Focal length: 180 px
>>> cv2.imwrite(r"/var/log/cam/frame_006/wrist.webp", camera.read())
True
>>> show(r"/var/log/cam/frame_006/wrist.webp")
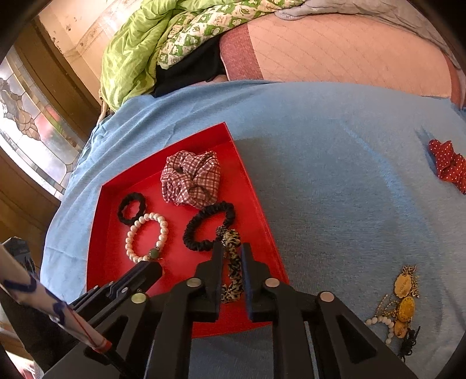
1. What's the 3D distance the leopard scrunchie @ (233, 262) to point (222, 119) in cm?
26.0cm
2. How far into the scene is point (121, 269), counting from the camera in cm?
19.4cm
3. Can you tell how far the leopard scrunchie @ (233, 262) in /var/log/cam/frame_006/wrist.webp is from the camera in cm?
12.4cm
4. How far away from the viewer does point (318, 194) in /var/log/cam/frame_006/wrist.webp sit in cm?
17.1cm
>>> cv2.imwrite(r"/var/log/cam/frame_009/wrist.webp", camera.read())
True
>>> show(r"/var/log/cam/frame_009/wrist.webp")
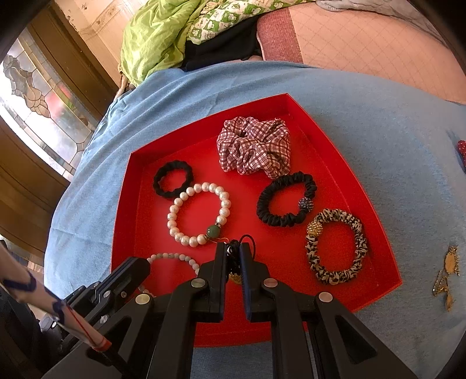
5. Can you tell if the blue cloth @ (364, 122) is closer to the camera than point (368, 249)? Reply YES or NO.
NO
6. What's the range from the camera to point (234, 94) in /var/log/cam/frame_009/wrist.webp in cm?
28.6cm
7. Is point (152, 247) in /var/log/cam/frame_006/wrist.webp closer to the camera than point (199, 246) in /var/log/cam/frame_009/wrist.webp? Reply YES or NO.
NO
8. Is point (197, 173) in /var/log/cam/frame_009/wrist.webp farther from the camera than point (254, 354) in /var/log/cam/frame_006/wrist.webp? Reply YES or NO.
YES
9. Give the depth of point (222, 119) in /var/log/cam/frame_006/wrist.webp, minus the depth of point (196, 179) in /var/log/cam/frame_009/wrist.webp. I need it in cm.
9.4cm
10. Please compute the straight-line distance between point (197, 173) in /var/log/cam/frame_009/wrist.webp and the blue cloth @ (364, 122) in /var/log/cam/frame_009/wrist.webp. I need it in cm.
23.5cm
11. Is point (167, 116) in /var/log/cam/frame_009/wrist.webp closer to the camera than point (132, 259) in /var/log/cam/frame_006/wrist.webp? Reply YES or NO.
NO
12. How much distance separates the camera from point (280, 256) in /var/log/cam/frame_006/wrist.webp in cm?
15.4cm
